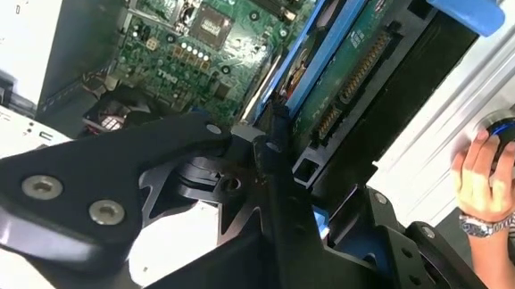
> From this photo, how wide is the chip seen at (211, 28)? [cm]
4.0 centimetres.
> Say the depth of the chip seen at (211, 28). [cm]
41.7 centimetres.
